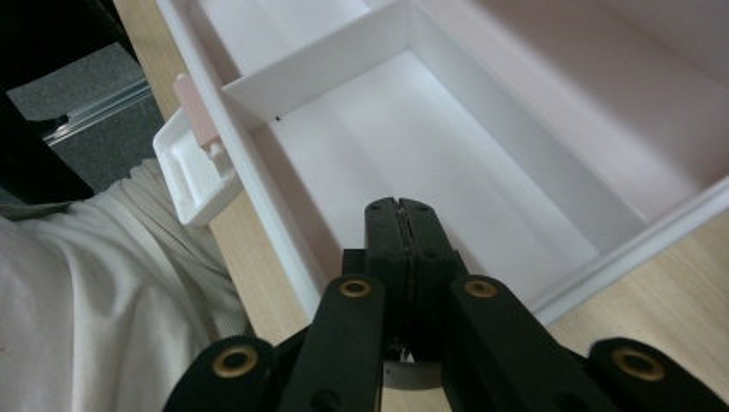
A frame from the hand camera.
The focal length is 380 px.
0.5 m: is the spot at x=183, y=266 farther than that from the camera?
No
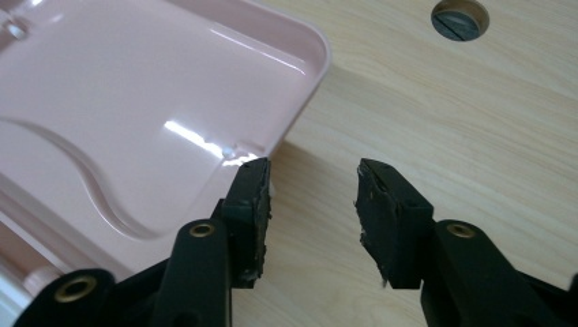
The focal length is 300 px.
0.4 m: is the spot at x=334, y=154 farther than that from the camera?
No
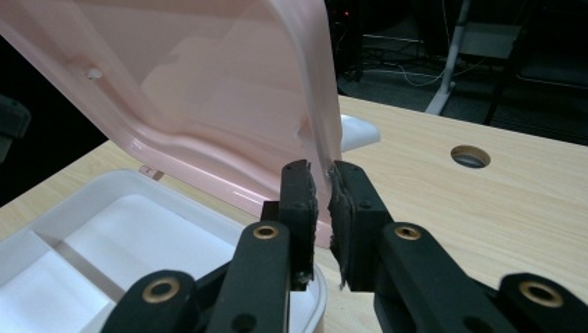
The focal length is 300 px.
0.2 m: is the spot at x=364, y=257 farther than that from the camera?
No
